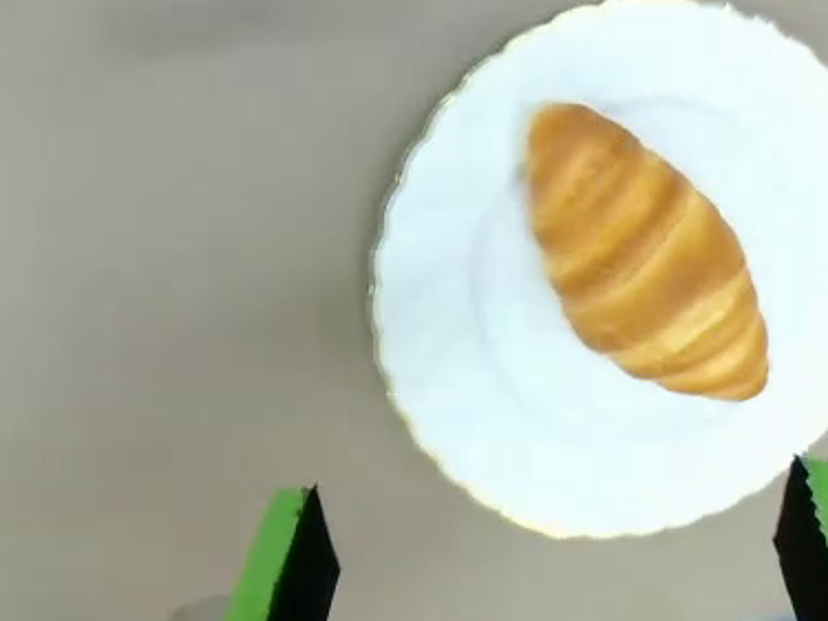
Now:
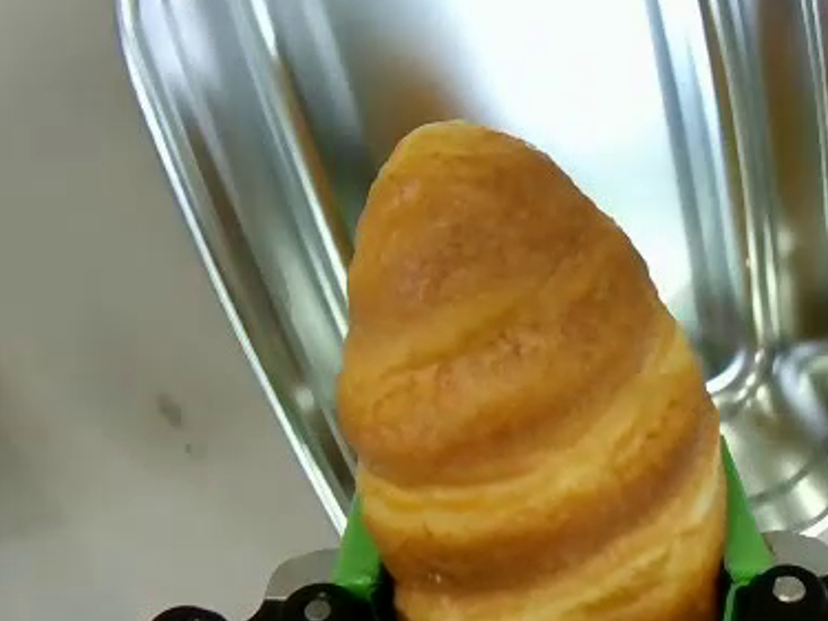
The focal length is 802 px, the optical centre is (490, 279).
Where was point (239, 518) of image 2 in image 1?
out of view
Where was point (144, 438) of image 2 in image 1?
out of view
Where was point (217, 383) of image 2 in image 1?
out of view
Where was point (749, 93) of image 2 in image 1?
out of view
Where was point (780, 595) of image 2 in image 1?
on the gripper
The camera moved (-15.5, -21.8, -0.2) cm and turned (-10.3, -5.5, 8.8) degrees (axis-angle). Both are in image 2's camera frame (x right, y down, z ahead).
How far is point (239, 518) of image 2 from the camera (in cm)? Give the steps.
Match in image 1: out of view, so can't triangulate
Estimated depth: about 22.9 cm
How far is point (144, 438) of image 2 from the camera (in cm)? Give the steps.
Match in image 1: out of view, so can't triangulate
Estimated depth: about 21.3 cm
